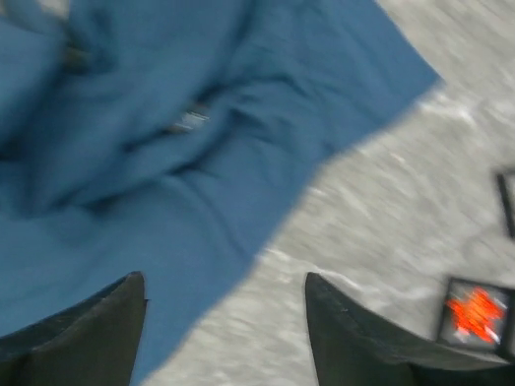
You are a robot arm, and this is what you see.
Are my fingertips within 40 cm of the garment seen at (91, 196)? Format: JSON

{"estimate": true}

